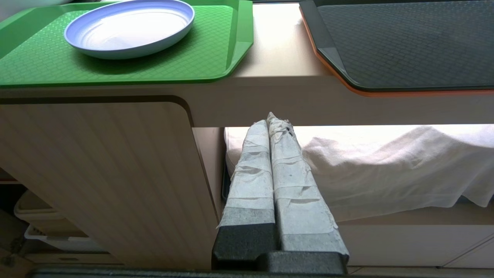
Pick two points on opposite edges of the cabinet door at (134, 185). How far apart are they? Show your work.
Physical span ≈ 39.7 cm
Endpoints: (25, 185), (208, 185)
Span in pixels = 208 - 25 = 183 px
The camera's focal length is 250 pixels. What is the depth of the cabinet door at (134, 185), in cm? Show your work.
Depth = focal length × physical span / span in pixels = 250 × 39.7 / 183 = 54.2 cm
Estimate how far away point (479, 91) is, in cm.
27.7
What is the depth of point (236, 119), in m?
0.380
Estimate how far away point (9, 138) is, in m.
0.415
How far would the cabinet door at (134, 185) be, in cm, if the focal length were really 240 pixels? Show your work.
Depth = focal length × physical span / span in pixels = 240 × 39.7 / 183 = 52.1 cm
